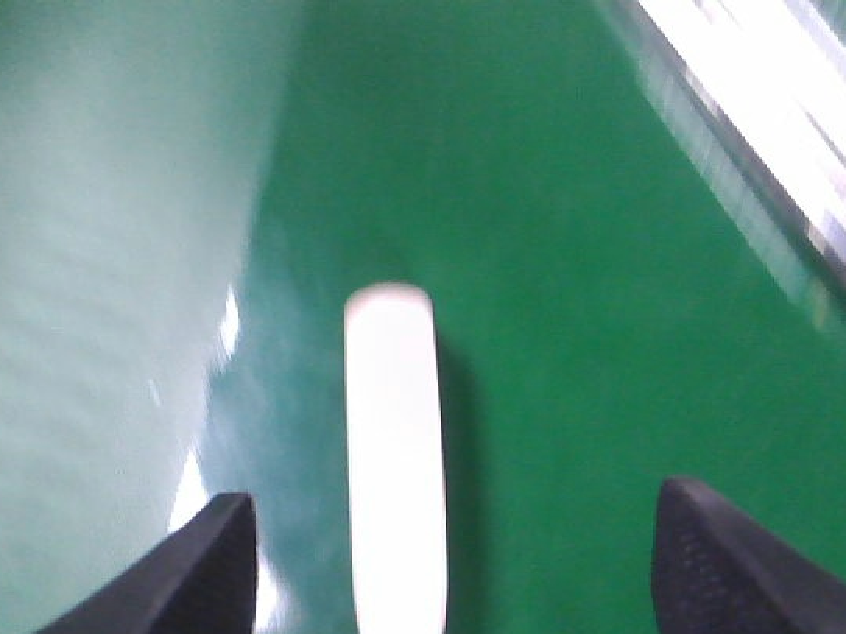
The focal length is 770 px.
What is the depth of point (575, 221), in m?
0.412
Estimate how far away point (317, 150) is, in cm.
42.2
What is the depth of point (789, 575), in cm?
9.1
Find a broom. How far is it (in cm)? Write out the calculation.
Position in the image: (391, 469)
Endpoints: (350, 516), (446, 513)
Apparent span = √((446 − 350)² + (516 − 513)²) = 96 px
Real span ≈ 3.9 cm
Depth = focal length × real span / apparent span = 770 × 3.9 / 96 = 31.3 cm
